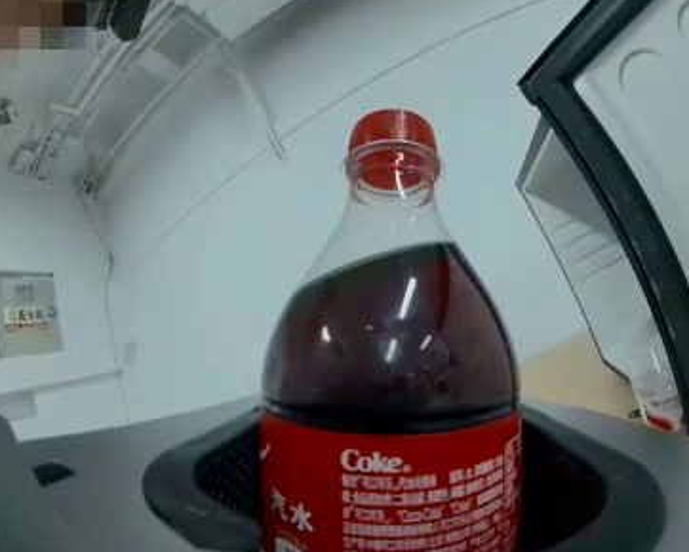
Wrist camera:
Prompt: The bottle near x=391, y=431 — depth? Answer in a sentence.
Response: The depth of the bottle near x=391, y=431 is 0.065 metres.

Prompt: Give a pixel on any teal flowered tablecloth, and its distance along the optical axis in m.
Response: I don't see the teal flowered tablecloth anywhere in the frame.

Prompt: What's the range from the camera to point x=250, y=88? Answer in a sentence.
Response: The camera depth at point x=250, y=88 is 1.482 metres.

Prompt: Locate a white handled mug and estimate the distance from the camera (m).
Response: I don't see the white handled mug anywhere in the frame.

